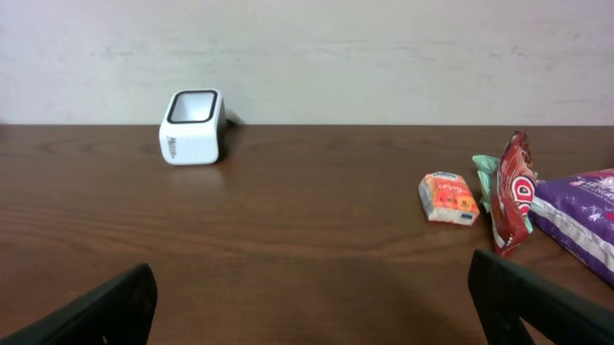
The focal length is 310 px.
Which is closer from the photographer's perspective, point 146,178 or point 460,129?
point 146,178

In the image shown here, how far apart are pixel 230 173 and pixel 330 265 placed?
0.740 feet

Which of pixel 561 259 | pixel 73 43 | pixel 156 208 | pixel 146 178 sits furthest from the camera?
pixel 73 43

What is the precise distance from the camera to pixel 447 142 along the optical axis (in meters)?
0.539

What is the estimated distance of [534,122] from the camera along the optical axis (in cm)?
58.3

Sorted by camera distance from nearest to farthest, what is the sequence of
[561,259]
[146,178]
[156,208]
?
[561,259]
[156,208]
[146,178]

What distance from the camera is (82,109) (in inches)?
25.12

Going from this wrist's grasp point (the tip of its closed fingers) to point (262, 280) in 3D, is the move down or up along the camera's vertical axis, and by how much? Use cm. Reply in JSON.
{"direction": "down", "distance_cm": 6.9}

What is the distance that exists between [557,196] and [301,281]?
0.277m

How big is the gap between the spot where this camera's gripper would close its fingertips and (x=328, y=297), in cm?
20.1

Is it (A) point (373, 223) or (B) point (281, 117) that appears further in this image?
(B) point (281, 117)

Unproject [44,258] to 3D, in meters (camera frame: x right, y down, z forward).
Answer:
(-0.275, 0.092, 0.326)

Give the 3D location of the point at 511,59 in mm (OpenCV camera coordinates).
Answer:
(356, -191, 528)

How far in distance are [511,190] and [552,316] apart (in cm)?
30.1

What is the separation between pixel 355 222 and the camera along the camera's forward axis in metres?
0.364

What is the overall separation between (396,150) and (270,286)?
0.324 metres

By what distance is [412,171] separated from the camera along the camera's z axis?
460mm

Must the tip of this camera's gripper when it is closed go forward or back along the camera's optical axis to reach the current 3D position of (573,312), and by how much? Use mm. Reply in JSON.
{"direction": "back", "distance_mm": 36}

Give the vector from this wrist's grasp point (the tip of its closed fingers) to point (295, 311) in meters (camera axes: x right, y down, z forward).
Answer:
(-0.008, 0.087, 0.173)

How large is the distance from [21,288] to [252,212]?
0.234 meters

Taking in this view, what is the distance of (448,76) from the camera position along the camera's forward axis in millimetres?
550

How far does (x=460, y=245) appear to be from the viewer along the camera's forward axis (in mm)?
328

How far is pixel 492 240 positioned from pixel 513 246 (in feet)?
0.126

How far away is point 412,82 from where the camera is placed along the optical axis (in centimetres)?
56.1

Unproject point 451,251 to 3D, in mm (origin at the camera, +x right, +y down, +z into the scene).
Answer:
(153, 83, 322)

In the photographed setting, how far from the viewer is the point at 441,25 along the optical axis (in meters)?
0.508

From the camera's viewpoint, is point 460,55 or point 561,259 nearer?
point 561,259
